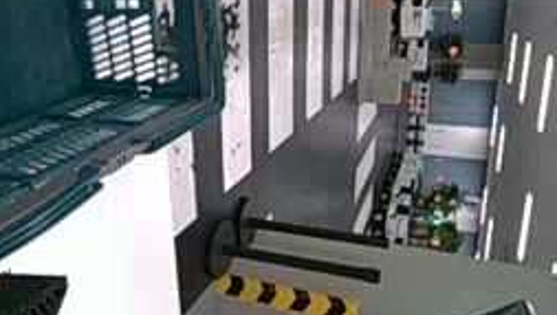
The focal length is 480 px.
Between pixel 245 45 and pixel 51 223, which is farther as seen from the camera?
pixel 245 45

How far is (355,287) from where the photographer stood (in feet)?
9.007

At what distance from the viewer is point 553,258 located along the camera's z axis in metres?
6.418

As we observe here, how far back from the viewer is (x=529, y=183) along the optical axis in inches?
324.47

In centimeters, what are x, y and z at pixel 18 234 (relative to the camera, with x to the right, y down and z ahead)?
(-13.2, 3.9, 23.6)

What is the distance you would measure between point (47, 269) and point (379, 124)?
8926mm

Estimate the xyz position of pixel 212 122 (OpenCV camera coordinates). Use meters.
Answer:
(-0.349, -0.186, 2.481)

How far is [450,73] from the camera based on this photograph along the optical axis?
13572 millimetres

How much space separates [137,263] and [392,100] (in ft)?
20.578

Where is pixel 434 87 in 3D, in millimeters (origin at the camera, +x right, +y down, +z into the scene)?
(4525, -2074, 14106)

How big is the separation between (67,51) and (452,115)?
14.617m

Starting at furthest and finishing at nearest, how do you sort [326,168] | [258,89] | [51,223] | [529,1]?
[529,1] > [326,168] > [258,89] > [51,223]

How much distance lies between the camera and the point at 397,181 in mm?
10966

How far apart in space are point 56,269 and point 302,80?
3.567 m

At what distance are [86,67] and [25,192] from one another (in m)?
0.238

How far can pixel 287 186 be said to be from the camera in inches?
152.69

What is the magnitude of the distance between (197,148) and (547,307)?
1.981 m

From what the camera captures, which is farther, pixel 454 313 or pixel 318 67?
pixel 318 67

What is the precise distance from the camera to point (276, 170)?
3.588 metres

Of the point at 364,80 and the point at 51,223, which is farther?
the point at 364,80

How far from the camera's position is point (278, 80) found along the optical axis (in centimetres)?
338.8

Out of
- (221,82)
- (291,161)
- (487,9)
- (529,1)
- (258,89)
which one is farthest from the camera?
(487,9)

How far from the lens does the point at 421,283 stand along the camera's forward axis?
9.182ft
